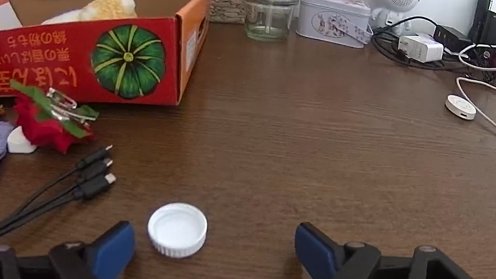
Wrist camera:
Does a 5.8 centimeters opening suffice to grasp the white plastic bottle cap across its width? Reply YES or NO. YES.
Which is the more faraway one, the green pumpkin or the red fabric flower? The green pumpkin.
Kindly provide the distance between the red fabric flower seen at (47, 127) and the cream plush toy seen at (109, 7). 13.9 centimeters.
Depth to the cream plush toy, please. 27.4 centimeters.
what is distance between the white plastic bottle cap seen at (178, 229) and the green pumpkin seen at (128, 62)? 13.5 centimeters.
